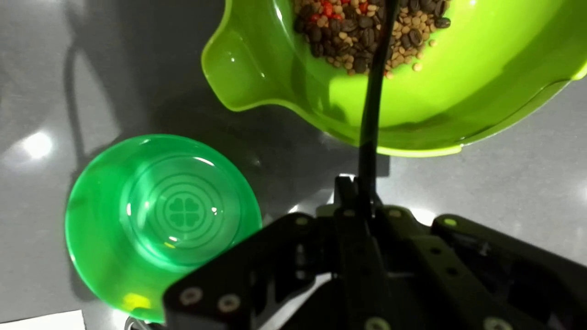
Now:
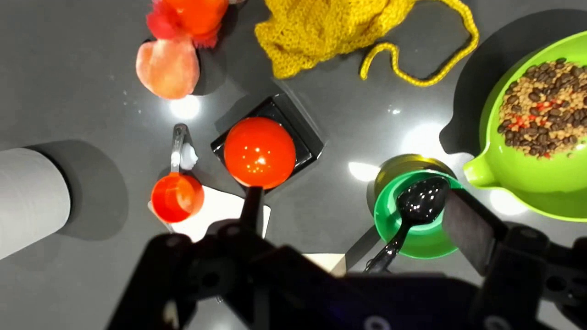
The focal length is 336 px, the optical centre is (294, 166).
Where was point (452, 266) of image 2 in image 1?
hidden
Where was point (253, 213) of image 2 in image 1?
on the gripper
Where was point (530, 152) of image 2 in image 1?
[355, 66]
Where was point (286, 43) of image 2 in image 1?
out of view
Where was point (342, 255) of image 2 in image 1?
[71, 309]
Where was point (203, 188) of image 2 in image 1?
out of view
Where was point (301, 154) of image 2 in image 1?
out of view
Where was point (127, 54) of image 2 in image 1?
out of view
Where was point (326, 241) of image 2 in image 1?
[36, 286]
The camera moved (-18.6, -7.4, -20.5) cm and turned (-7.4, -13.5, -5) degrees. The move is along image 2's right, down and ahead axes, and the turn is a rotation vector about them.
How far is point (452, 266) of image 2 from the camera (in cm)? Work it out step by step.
In image 1: hidden, so can't triangulate
Estimated depth ~ 48.2 cm
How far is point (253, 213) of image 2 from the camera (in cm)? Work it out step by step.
In image 1: it moves with the camera, so can't triangulate
Estimated depth ~ 12.8 cm
